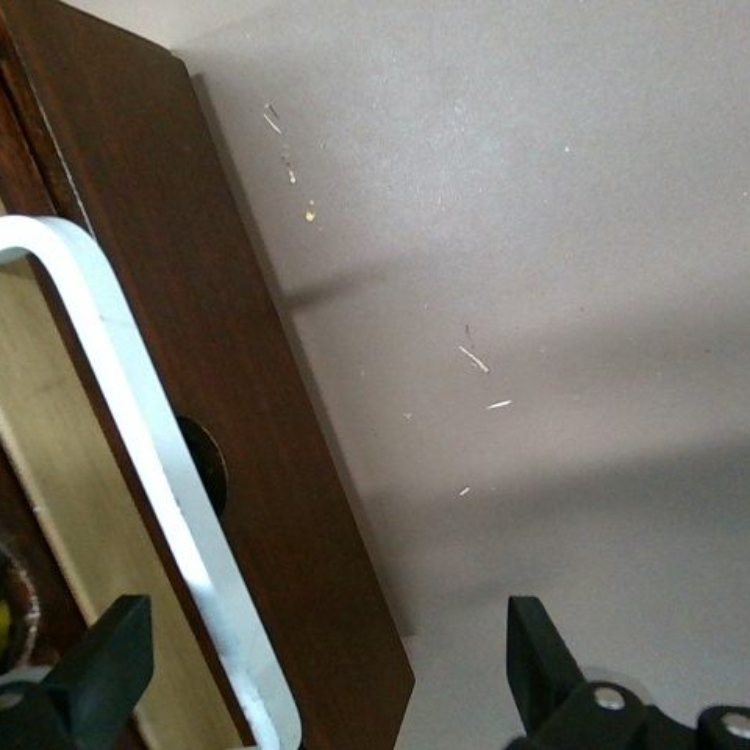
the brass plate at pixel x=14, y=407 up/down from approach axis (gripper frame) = 5.7cm up.
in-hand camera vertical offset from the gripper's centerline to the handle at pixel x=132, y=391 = 6.2cm up.
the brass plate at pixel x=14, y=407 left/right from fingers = 7.6cm left.
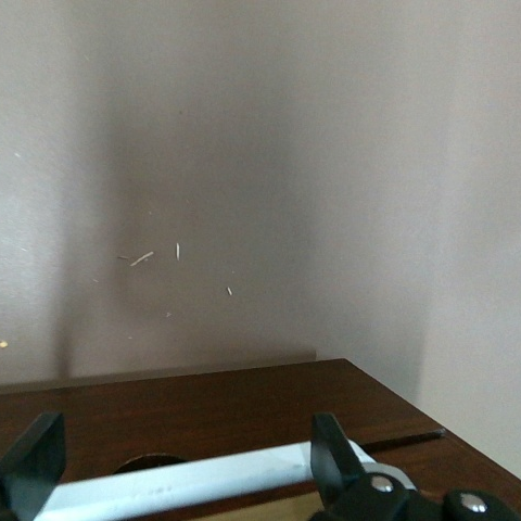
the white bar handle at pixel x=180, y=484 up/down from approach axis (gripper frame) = 1.0cm down.
